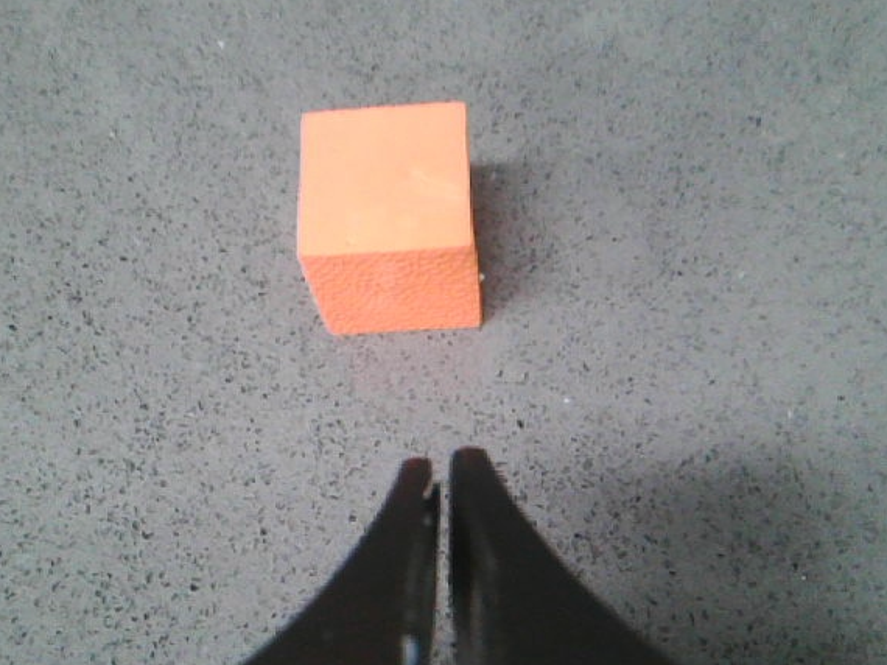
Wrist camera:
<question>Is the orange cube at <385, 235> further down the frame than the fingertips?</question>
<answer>No.</answer>
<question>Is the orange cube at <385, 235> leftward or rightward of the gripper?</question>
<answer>Left.</answer>
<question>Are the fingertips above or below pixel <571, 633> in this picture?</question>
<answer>Above.</answer>
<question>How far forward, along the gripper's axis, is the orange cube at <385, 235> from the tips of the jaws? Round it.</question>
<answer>Roughly 0.14 metres.</answer>
